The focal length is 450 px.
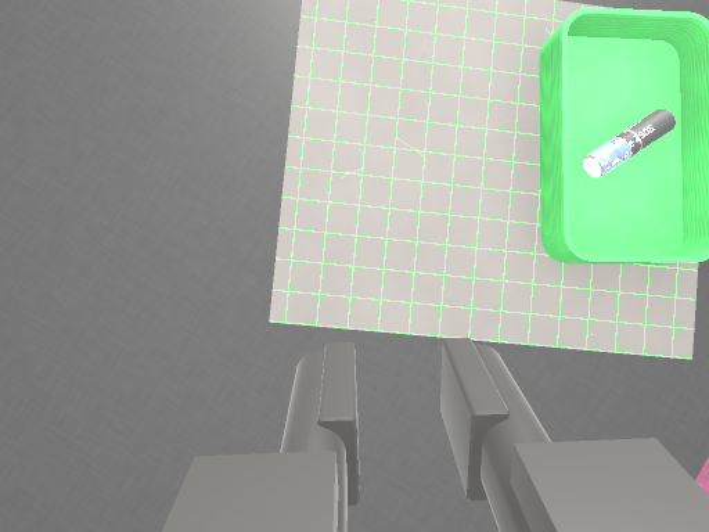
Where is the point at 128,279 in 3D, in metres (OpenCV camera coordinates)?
(-0.155, 0.009, 0.310)

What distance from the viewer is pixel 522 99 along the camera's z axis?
33.2 cm

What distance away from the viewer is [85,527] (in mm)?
302

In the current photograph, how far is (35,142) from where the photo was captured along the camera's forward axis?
1.013 ft

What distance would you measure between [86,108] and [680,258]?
41.6 centimetres

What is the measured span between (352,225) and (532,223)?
5.17 inches

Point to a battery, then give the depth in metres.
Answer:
(629, 143), 0.314 metres

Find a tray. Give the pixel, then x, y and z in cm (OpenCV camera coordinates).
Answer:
(604, 104), at (18.4, -11.9, 33.3)

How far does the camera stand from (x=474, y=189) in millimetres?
327

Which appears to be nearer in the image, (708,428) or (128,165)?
(128,165)

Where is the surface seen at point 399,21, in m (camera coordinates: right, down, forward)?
(0.033, -0.177, 0.328)

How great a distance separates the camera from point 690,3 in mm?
344

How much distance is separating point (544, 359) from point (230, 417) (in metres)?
0.23

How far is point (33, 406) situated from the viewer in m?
0.30

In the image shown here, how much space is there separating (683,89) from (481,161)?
16.1 cm

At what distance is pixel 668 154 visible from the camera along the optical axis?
335mm

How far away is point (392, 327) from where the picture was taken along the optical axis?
0.32m

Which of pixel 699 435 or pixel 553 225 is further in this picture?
pixel 699 435
